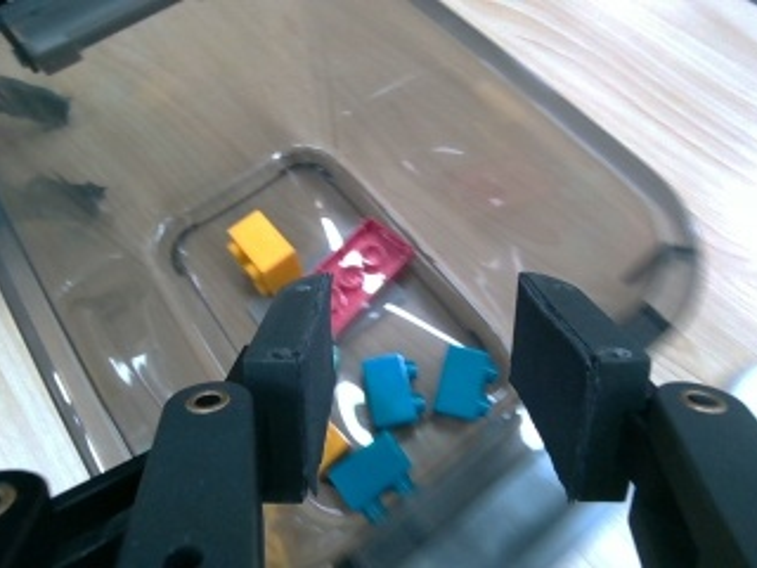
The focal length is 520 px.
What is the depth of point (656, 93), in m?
0.325
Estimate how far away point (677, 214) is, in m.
0.138
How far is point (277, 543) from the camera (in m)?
0.223
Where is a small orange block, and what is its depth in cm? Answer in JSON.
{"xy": [259, 247], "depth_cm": 24.7}
